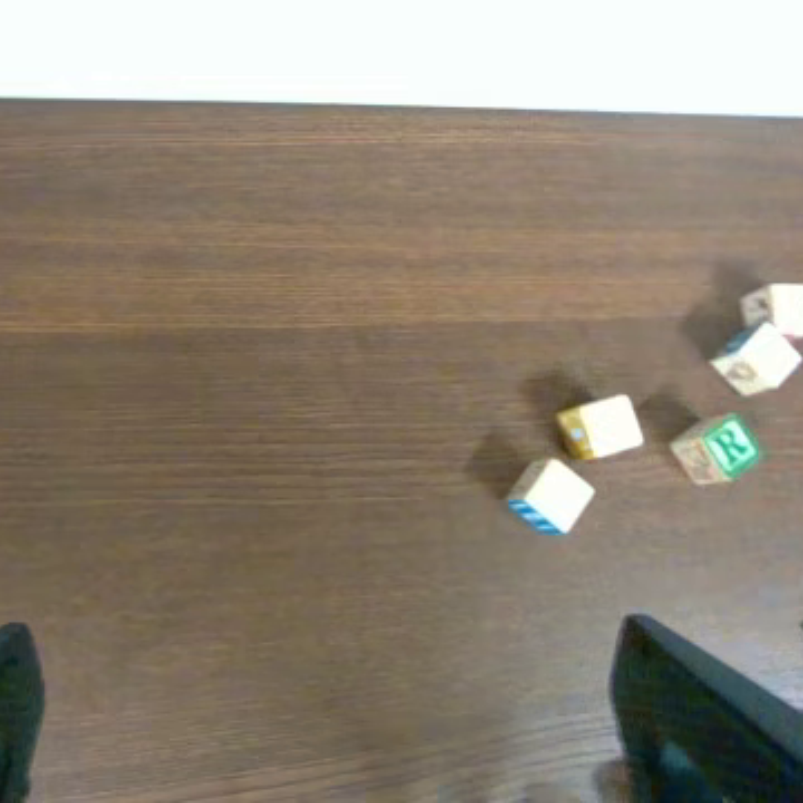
A gripper closing on the block at pixel (549, 494) needs an opening of about 37 mm.
